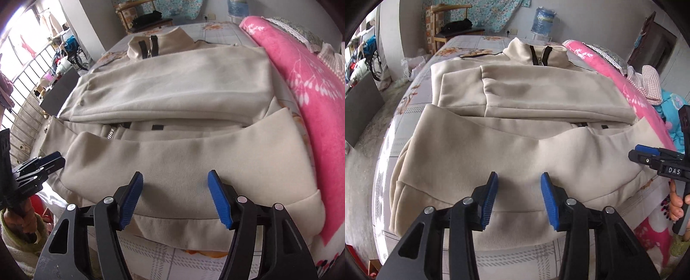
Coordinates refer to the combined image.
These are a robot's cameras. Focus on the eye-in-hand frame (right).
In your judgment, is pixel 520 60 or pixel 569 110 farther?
pixel 520 60

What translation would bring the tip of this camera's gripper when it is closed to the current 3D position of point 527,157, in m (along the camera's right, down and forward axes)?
(0.011, -0.022, 0.004)

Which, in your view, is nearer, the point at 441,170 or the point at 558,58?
the point at 441,170

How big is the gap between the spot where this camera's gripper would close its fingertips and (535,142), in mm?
45

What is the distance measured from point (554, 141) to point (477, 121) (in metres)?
0.090

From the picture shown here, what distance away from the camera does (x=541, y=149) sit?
140 millimetres

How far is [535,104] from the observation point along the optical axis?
6.63 inches

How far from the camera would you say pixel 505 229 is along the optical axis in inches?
3.85

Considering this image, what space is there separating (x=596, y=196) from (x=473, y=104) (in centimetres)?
17.8

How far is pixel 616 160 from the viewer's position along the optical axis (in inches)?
5.84

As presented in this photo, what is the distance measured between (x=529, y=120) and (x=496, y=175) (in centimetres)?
8.4

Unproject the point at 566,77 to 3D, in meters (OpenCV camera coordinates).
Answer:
(0.109, -0.151, 0.255)

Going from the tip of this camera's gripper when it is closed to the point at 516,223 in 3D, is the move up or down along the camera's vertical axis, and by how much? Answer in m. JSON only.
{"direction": "down", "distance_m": 0.035}

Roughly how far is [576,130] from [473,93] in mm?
143

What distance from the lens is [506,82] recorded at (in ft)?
0.656

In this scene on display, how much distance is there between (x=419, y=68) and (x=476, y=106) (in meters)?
1.326

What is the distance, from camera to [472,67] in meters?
0.216

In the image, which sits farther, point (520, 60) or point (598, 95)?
point (520, 60)

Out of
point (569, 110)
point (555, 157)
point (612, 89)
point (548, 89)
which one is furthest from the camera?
point (612, 89)

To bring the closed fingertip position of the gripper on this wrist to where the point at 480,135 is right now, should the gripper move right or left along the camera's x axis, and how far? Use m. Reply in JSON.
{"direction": "left", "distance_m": 0.038}

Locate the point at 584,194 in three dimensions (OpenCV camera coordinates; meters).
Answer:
(0.068, 0.050, 0.116)

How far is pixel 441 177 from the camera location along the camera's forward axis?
0.104 meters

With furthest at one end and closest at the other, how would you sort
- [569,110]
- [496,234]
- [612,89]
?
[612,89] → [569,110] → [496,234]

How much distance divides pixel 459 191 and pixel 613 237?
0.390 ft

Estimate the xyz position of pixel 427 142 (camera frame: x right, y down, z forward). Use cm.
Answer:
(-8.7, -0.3, 10.6)

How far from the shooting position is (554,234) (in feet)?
0.337

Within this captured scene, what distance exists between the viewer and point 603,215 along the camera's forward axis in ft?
0.191
